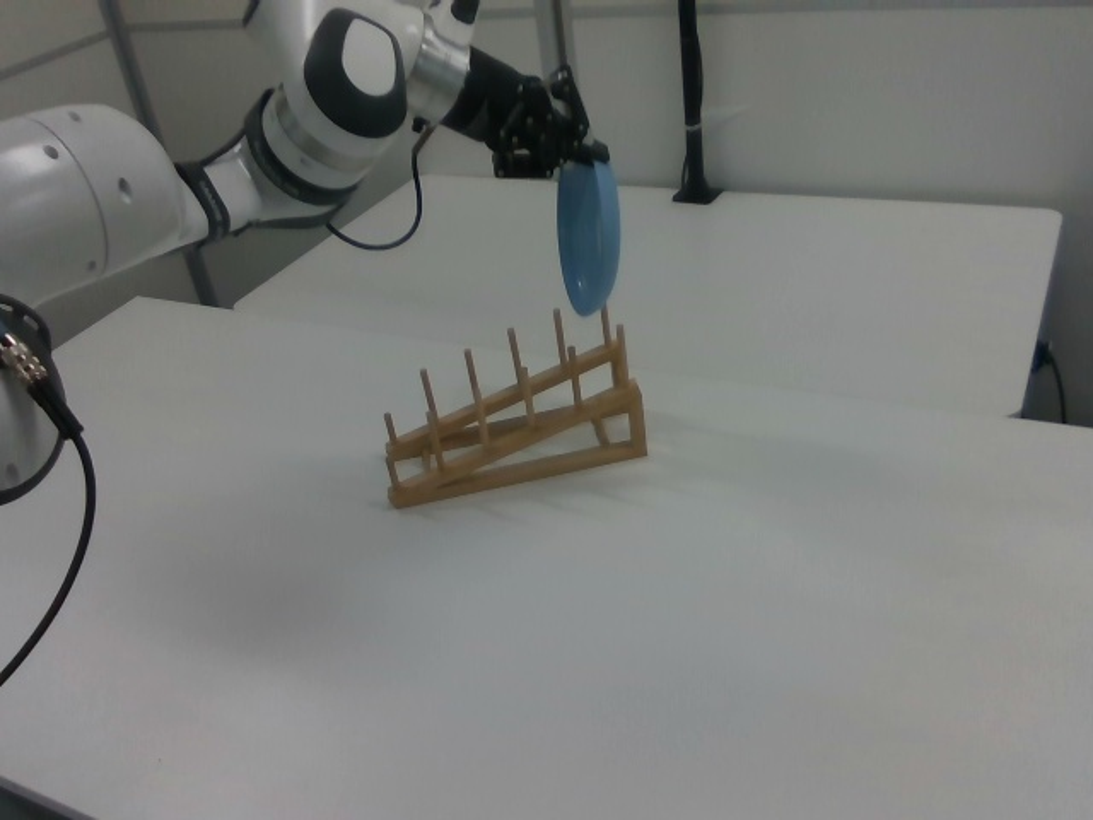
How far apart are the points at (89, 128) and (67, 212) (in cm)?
6.2
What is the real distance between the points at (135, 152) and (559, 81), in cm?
42.5
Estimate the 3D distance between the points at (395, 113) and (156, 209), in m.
0.23
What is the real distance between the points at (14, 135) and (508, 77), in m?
0.45
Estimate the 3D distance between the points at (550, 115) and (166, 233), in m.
0.41
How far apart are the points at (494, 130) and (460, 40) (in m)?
0.09
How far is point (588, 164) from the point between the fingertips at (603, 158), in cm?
1.8
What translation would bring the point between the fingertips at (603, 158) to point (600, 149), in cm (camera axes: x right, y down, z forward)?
-0.4, -0.4, -1.8
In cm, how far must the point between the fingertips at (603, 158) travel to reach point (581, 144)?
3.7
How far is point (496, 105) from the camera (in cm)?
93.3
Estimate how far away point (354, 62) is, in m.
0.81
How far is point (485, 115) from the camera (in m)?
0.94
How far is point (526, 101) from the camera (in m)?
0.96
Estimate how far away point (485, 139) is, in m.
0.96
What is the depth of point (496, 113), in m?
0.94
